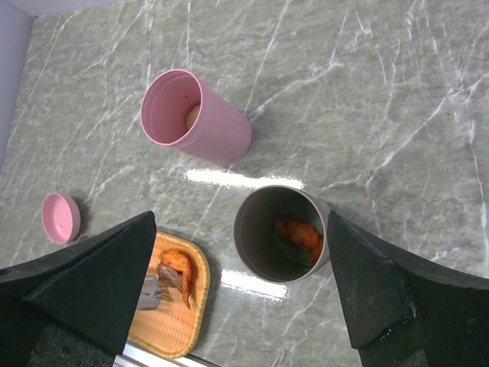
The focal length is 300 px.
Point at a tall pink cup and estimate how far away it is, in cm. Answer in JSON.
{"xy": [218, 139], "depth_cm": 43.7}
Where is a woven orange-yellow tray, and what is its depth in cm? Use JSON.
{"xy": [166, 330], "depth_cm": 51.9}
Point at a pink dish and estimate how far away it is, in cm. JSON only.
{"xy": [62, 219], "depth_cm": 67.3}
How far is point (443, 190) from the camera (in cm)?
39.8
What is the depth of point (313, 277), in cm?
44.8
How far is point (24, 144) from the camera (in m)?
0.779
